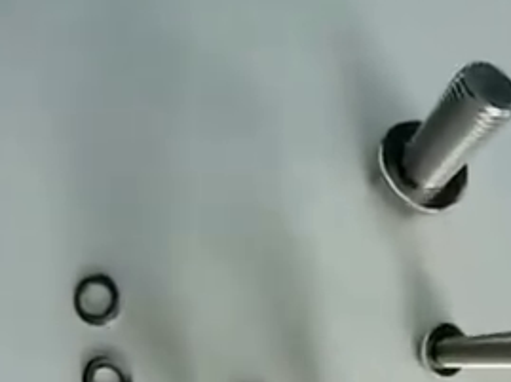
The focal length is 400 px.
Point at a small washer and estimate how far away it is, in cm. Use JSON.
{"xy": [95, 299], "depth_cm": 13.8}
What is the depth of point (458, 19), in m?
0.175
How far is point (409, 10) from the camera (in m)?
0.176
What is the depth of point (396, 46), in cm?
16.8
